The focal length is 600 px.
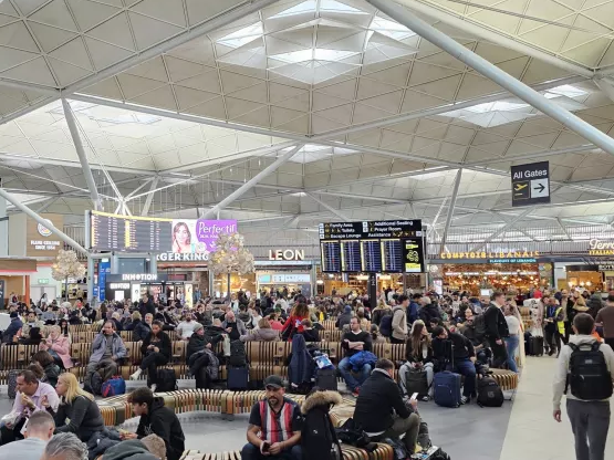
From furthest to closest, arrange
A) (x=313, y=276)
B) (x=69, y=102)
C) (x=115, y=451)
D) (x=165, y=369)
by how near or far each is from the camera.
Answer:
(x=313, y=276), (x=69, y=102), (x=165, y=369), (x=115, y=451)

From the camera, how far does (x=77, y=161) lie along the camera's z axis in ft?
96.6

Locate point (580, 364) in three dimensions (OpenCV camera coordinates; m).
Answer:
(2.36, 1.19, 5.52)

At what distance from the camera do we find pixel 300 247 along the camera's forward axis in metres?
57.9

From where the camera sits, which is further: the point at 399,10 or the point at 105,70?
the point at 105,70

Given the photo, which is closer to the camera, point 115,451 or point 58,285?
point 115,451

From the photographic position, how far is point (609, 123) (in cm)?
2613

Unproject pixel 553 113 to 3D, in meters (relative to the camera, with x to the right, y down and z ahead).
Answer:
(5.58, -2.64, 14.85)

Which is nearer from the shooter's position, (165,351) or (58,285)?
(165,351)

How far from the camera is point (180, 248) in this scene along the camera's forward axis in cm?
2991

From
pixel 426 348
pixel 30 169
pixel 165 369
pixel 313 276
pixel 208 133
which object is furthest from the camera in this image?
pixel 313 276

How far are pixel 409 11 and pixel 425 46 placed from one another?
448cm

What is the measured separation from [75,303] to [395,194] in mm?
26507

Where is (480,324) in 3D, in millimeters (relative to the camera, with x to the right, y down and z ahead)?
(3255, 1819, 11830)

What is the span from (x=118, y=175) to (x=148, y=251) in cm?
851

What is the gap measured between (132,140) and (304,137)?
9014 mm

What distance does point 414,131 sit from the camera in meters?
27.8

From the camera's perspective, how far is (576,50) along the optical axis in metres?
17.4

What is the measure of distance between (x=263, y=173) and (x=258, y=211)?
24429mm

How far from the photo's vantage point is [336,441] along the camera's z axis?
532cm

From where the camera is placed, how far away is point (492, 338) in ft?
38.6

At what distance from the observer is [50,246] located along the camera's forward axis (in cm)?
4517

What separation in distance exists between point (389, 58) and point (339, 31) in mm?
1983
